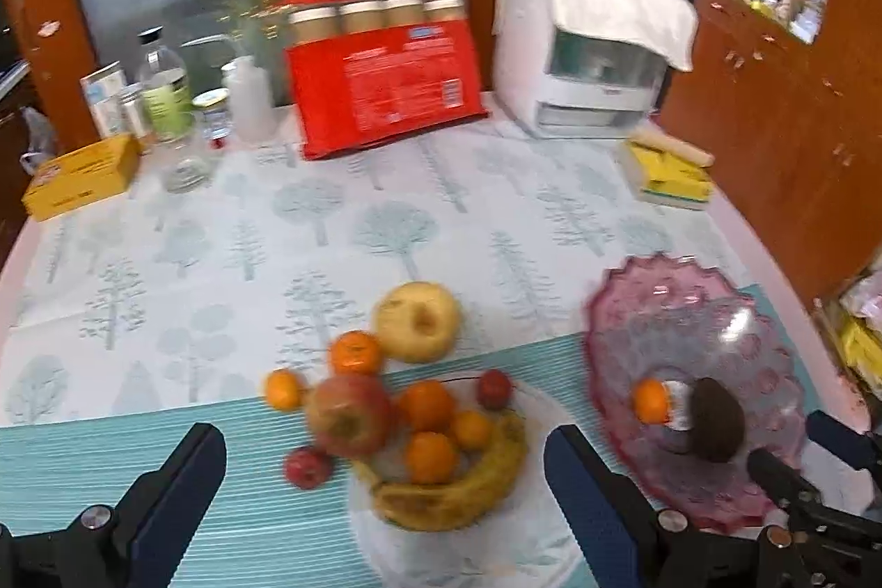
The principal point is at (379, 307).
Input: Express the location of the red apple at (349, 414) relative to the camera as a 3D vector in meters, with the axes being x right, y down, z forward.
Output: (-0.021, 0.068, 0.285)
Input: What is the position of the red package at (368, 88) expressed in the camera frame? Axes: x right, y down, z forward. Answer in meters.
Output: (-0.014, -0.290, 0.497)
